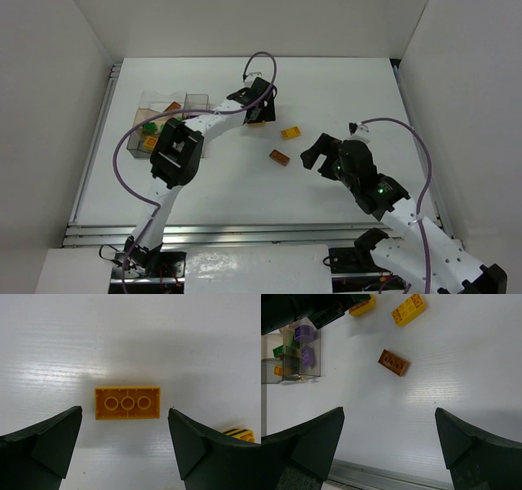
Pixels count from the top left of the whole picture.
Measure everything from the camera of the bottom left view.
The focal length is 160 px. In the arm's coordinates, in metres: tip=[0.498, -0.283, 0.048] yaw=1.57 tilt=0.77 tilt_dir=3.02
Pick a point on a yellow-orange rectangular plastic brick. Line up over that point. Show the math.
Yellow-orange rectangular plastic brick: at (127, 402)
Spot straight below the gripper: (123, 409)
Offset right in the picture ≈ 0.005 m
Offset up in the picture ≈ 0.006 m
Picture right, in the arm's axes = (cos(yaw), sin(yaw)) = (cos(1.57), sin(1.57)) = (0.001, 1.000)
Picture up, in the arm's axes = (-sin(yaw), cos(yaw)) = (-1.000, 0.001)
Move = offset right · picture right + offset up · picture up = 0.005 · (0.001, 1.000) + 0.006 · (-1.000, 0.001) = (-0.006, 0.005) m
Target = tip + move = (0.498, -0.283) + (-0.006, 0.005) = (0.492, -0.278) m
Length of the move = √((-0.006)² + 0.005²) = 0.008 m
Already lined up (within 0.02 m)? 0.008 < 0.02, so yes
